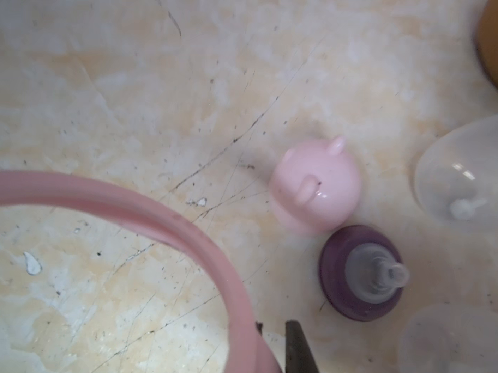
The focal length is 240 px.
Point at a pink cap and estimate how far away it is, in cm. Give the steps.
Pixel: (315, 184)
Opposite edges: (299, 144), (328, 230)
Size in pixels = √((328 - 299)² + (230 - 144)²) = 91 px
Actual size ≈ 6.0 cm
Depth = focal length × actual size / size in pixels = 240 × 6.0 / 91 = 15.8 cm
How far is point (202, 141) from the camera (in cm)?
19.8
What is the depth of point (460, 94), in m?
0.251
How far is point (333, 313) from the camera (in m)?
0.185
